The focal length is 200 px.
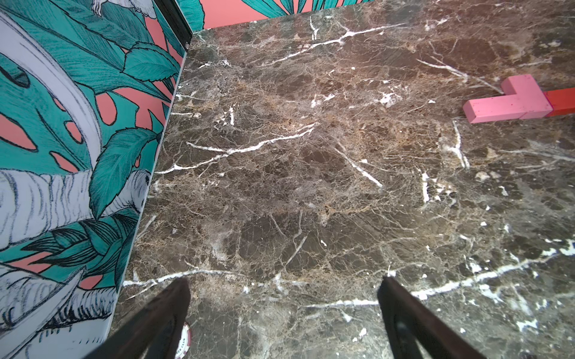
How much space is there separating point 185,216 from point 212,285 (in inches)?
4.16

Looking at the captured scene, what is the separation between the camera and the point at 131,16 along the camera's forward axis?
379mm

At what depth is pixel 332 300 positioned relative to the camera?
0.238m

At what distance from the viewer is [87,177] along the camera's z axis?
0.950ft

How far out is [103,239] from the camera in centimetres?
30.8

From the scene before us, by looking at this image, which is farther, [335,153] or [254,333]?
[335,153]

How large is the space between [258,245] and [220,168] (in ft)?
0.433

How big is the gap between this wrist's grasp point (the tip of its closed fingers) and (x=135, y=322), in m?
0.057

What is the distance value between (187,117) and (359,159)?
320 millimetres

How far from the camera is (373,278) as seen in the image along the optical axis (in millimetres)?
239

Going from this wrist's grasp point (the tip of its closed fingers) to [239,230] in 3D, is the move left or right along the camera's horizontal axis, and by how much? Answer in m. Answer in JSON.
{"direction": "left", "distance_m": 0.062}

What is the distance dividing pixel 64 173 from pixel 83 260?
117 millimetres

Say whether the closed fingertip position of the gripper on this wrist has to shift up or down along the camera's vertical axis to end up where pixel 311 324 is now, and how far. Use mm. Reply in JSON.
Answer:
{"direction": "down", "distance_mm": 112}

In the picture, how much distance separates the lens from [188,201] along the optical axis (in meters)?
0.318

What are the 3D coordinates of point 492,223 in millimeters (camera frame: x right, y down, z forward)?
(250, 56, 239)

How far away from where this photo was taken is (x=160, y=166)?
353 millimetres

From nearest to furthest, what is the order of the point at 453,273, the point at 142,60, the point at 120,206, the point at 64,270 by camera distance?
the point at 453,273
the point at 64,270
the point at 120,206
the point at 142,60

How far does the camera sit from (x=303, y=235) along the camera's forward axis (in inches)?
10.64

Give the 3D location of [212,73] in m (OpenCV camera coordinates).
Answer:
(-0.147, -0.198, 0.421)

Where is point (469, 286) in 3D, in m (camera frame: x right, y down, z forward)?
(0.206, 0.116, 0.221)

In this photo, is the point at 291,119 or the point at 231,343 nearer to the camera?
the point at 231,343

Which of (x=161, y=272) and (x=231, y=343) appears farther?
(x=161, y=272)

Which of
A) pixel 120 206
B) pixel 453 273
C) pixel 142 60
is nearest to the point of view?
pixel 453 273

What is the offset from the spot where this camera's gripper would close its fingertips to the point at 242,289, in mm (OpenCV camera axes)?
(-51, 88, 163)

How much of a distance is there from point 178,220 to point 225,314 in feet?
0.468

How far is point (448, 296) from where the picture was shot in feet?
0.724

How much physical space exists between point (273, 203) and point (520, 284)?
0.288 meters
